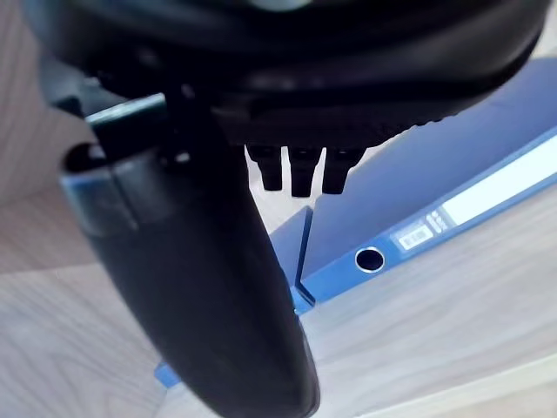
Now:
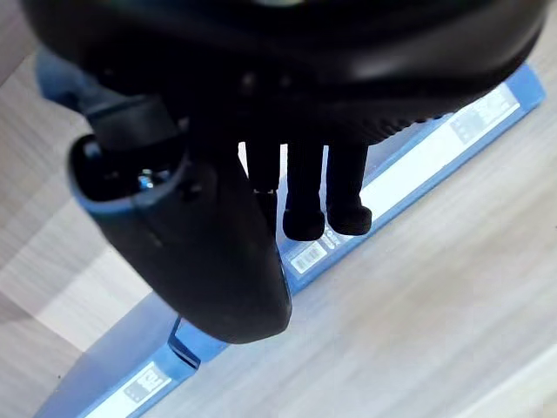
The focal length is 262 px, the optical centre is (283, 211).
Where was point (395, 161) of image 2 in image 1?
[524, 162]
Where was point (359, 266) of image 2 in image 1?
[470, 248]
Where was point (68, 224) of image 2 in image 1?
hidden
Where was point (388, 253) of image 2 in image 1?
[501, 242]
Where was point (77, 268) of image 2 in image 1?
hidden
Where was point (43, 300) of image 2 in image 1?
hidden
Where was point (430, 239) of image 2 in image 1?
[545, 236]
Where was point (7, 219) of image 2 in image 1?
hidden
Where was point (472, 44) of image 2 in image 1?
on the gripper
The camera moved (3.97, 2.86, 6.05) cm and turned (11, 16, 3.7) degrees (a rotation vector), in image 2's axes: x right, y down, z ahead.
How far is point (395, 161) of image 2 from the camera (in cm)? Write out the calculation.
In image 1: (524, 162)
Lens distortion: small
With the camera's turn undone = (524, 162) rotated by (-11, -16, -3.7) degrees = (410, 207)
Disparity in y = 207 − 161 = 46 px
Pixels from centre = 207 − 211 = -4 px
Depth = (focal length × move down − pixels from centre × move ahead) ÷ disparity = (262 × 2.86 − (-4) × 6.05) ÷ 46 = (749.32 − (-24.2)) ÷ 46 = 773.52 ÷ 46 = 16.8 cm
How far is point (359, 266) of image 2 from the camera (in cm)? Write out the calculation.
In image 1: (470, 248)
Lens distortion: small
With the camera's turn undone = (470, 248) rotated by (-11, -16, -3.7) degrees = (384, 283)
Disparity in x = 384 − 359 = 25 px
Pixels from centre = 384 − 283 = 101 px
Depth = (focal length × move right − pixels from centre × move ahead) ÷ disparity = (262 × 3.97 − 101 × 6.05) ÷ 25 = (1040.14 − 611.05) ÷ 25 = 429.09 ÷ 25 = 17.2 cm
